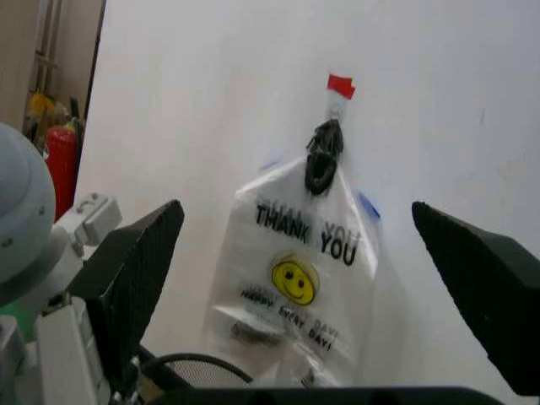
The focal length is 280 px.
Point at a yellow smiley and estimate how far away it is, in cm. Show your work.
Pixel: (295, 278)
Edge pixels: (273, 264), (316, 293)
Size in the image = sqrt((316 - 273)^2 + (293 - 264)^2) = 52 px
Real size ≈ 10.5 cm
Distance = focal length * real size / size in the image = 280 * 10.5 / 52 = 56.5 cm
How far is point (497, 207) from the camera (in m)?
0.483
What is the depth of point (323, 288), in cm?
54.6
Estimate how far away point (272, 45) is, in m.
0.654
